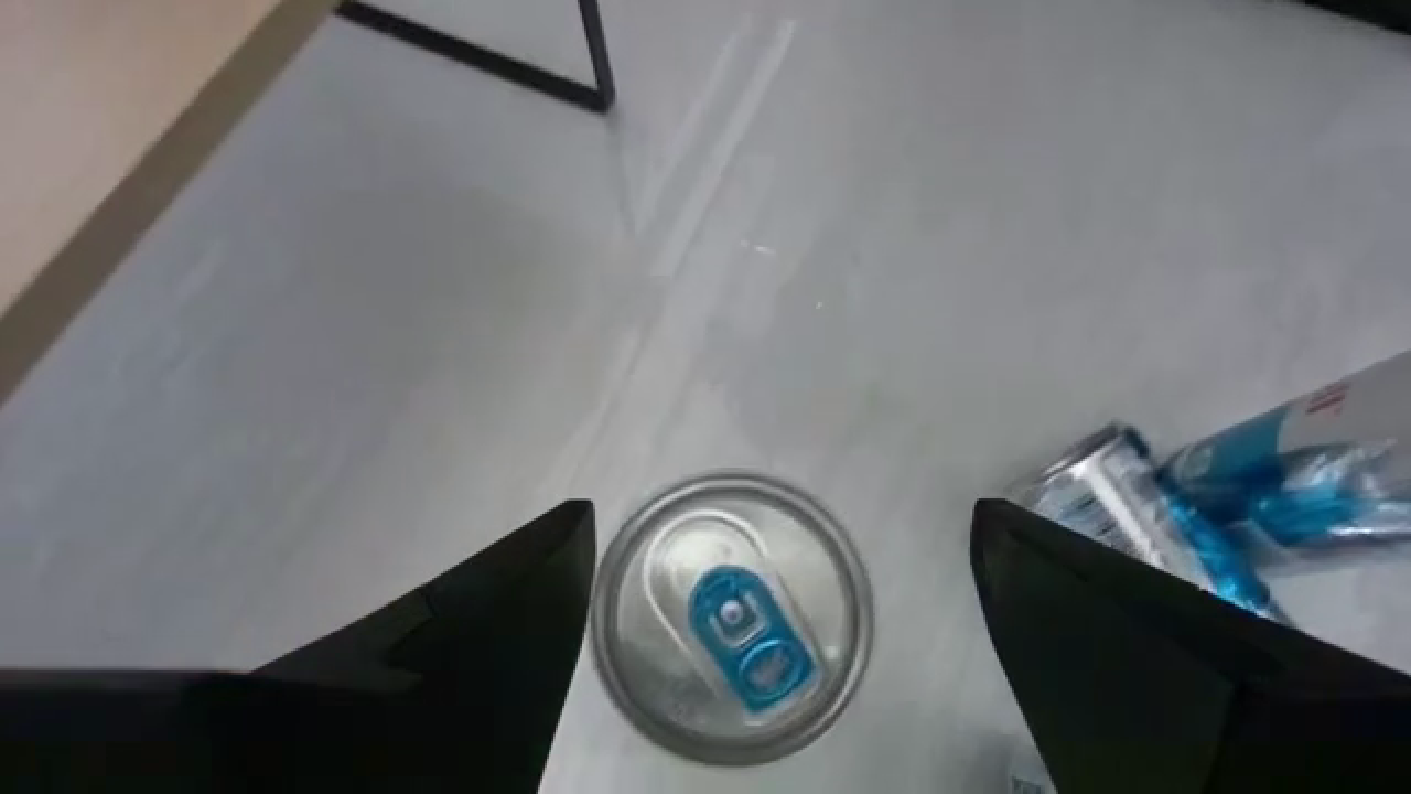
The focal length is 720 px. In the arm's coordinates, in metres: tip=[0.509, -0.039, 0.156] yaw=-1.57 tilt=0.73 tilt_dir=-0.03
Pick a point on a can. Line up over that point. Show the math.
Can: pixel (733, 596)
Spot straight below the gripper: (763, 555)
Offset right in the picture ≈ -0.005 m
Offset up in the picture ≈ -0.007 m
Picture right, in the arm's axes = (cos(yaw), sin(yaw)) = (cos(-1.57), sin(-1.57)) = (0.001, -1.000)
Picture up, in the arm's axes = (-sin(yaw), cos(yaw)) = (1.000, 0.001)
Move = offset right * picture right + offset up * picture up = -0.005 * (0.001, -1.000) + (-0.007) * (1.000, 0.001) = (-0.007, 0.005) m
New position = tip + move = (0.509, -0.039) + (-0.007, 0.005) = (0.502, -0.034) m
Length of the move = sqrt((-0.007)^2 + 0.005^2) = 0.009 m
Lined up already (within 0.02 m)? 0.009 < 0.02, so yes
